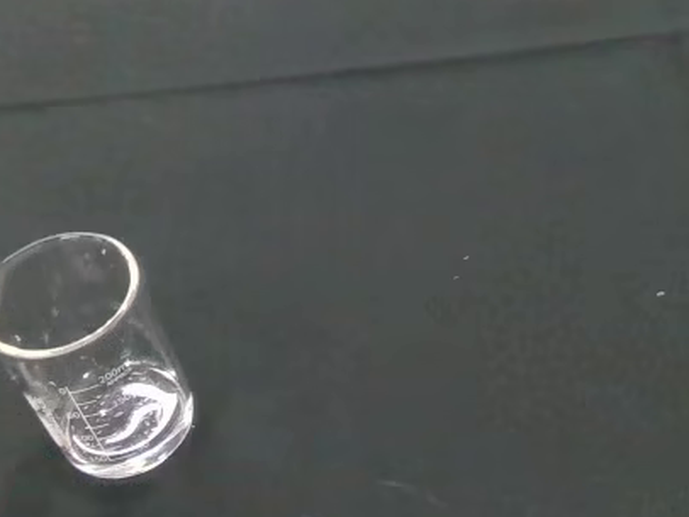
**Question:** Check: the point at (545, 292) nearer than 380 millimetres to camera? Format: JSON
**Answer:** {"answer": false}

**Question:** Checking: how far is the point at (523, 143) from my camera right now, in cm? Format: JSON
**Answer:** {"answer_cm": 59.7}

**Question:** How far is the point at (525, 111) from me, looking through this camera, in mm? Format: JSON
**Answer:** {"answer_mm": 616}

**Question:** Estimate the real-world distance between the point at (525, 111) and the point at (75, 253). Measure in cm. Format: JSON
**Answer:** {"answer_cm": 28.9}

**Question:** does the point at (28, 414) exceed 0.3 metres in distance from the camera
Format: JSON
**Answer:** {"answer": true}

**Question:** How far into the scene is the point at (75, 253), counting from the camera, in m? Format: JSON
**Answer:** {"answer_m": 0.453}

